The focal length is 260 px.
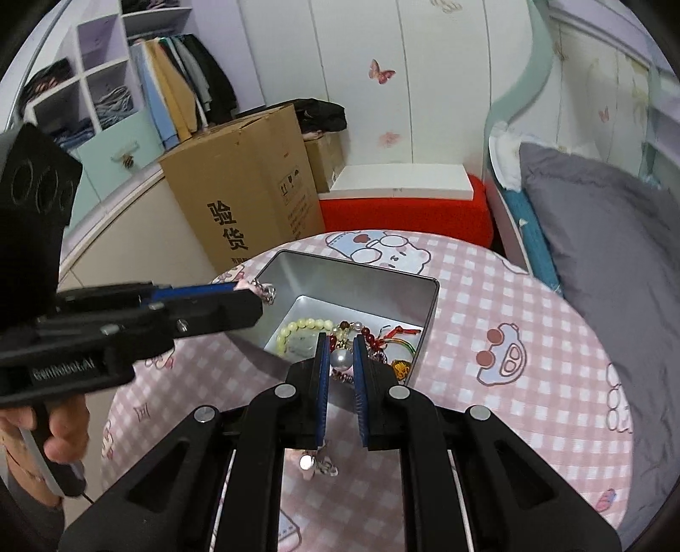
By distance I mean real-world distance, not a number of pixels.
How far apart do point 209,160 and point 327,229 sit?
0.652 meters

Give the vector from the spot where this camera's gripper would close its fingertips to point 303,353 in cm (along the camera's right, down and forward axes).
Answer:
(-3.2, 3.1, 9.5)

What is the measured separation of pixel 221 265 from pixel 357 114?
0.969m

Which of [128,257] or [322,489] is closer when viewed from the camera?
[322,489]

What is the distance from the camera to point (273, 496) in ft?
0.139

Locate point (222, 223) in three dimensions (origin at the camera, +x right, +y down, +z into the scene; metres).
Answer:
(-0.426, -0.194, 0.884)

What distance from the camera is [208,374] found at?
228 mm

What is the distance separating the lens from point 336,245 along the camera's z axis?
1.087 ft

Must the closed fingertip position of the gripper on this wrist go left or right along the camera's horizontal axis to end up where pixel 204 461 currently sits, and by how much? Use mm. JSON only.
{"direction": "left", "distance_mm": 35}

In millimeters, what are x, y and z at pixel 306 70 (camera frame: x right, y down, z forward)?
(-159, -1010, 985)

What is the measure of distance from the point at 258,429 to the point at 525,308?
25.9cm

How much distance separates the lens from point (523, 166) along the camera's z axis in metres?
0.799

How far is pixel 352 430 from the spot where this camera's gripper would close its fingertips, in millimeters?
93

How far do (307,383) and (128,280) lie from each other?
95.3 cm

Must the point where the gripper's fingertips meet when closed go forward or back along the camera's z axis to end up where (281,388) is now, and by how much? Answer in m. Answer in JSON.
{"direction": "back", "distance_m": 0.050}

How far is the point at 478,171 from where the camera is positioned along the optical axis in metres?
1.155

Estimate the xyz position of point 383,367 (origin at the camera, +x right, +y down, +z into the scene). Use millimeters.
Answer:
(17, 35, 96)

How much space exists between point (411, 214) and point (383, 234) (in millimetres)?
799

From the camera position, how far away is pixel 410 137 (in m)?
1.141

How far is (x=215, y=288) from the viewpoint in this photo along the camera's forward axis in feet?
0.413

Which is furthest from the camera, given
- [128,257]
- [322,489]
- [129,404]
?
[128,257]

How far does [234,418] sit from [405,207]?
1071mm

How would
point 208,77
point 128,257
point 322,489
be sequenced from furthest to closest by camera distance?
point 208,77 > point 128,257 > point 322,489

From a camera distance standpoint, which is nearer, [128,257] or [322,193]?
[128,257]

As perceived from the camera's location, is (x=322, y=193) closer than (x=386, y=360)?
No

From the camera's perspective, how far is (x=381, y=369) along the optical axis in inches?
3.71

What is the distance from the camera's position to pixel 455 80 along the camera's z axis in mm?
859
